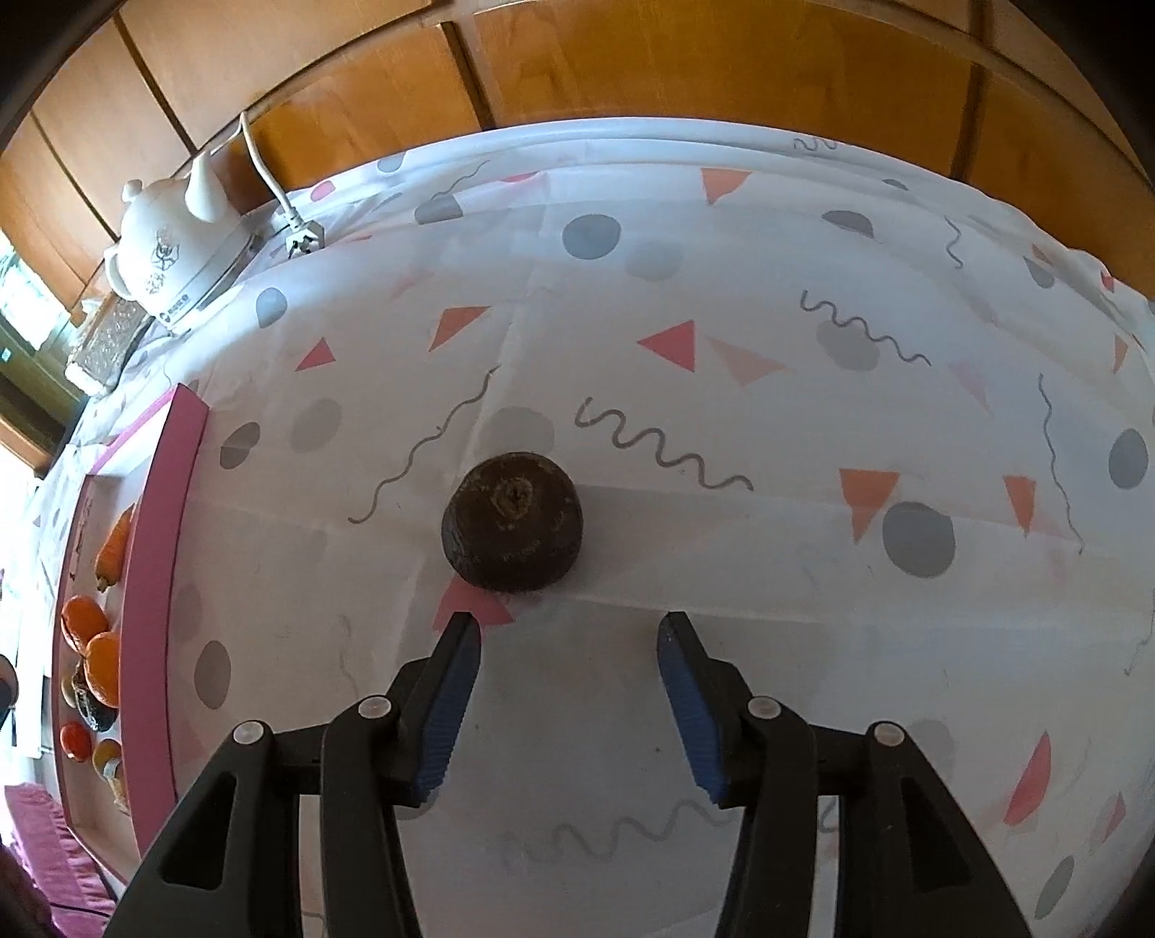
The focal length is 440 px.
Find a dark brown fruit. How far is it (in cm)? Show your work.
Pixel: (511, 522)
Endpoints: (442, 522), (582, 522)
Size in pixels = 582 - 442 = 140 px
Real size ≈ 4.1 cm
Distance = focal length × real size / size in pixels = 440 × 4.1 / 140 = 12.9 cm
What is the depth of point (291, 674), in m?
0.134
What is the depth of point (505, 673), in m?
0.125
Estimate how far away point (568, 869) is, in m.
0.095
